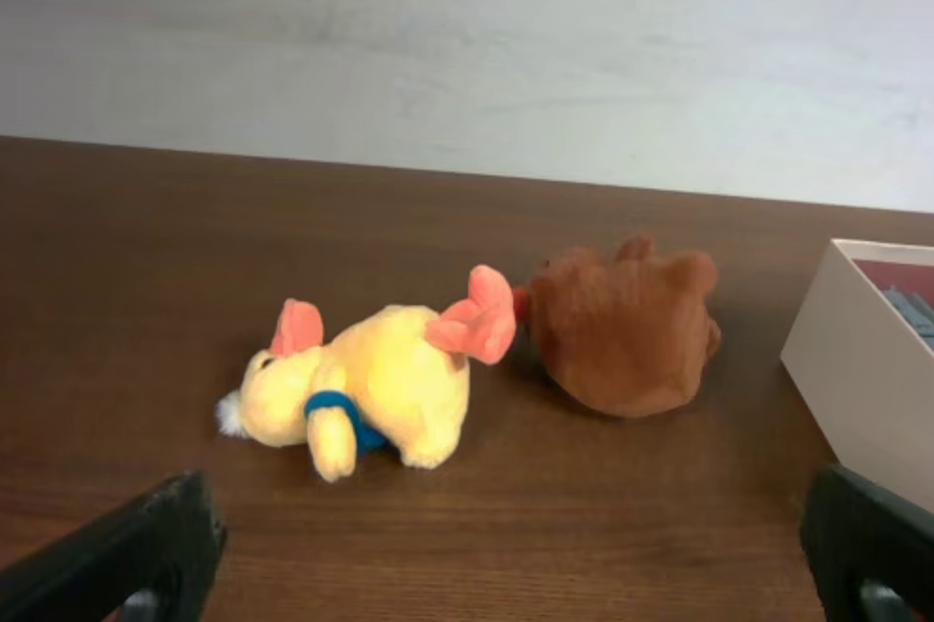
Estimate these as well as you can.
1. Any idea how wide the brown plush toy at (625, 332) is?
The brown plush toy at (625, 332) has a width of 9.7 cm.
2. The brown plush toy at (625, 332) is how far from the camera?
The camera is separated from the brown plush toy at (625, 332) by 32.5 cm.
